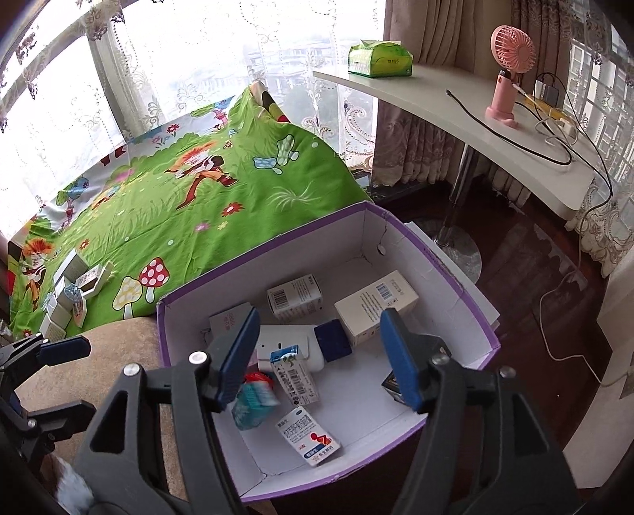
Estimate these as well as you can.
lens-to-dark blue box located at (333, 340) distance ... 29 cm
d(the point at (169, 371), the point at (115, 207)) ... 56 cm
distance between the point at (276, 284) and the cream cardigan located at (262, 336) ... not in this picture
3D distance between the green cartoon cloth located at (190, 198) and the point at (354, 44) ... 72 cm
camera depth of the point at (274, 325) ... 32 cm
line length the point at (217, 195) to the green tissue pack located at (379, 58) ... 45 cm
